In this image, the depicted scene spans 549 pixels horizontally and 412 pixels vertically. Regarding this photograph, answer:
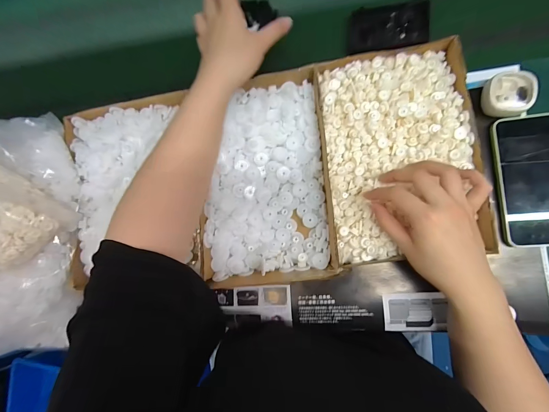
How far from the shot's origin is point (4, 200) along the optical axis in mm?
326

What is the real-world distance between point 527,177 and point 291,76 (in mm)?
314

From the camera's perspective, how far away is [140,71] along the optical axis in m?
0.57

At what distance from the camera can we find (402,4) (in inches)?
14.58

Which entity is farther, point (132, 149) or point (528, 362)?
point (132, 149)

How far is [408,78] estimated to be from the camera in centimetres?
32.7

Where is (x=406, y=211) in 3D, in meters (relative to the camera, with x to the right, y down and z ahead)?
(0.137, 0.006, 0.284)

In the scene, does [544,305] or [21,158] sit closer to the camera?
[544,305]

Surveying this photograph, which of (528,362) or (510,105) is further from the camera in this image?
(510,105)

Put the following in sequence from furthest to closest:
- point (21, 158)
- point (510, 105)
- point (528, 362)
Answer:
point (21, 158) > point (510, 105) > point (528, 362)

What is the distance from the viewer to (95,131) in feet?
1.29

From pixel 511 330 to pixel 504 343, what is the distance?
0.61 inches

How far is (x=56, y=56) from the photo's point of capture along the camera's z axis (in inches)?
17.71

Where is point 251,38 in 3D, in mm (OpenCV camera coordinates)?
(-25, -185, 302)

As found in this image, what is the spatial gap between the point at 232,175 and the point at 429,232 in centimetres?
25.0

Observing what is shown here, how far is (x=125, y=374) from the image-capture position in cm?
21.0

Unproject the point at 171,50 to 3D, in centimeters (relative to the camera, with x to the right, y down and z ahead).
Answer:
(-22.1, -33.4, 58.4)

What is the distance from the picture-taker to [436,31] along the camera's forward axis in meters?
0.59

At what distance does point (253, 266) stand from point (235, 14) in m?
0.31

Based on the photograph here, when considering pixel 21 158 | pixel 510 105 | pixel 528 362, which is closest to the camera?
pixel 528 362

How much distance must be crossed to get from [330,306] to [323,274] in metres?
0.06

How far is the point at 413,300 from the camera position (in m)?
0.35

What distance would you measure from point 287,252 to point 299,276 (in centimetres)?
3.8
